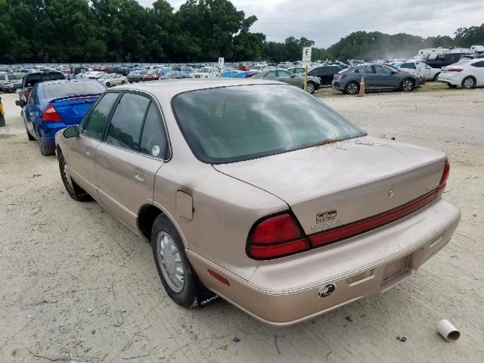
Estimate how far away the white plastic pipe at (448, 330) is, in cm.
245.5
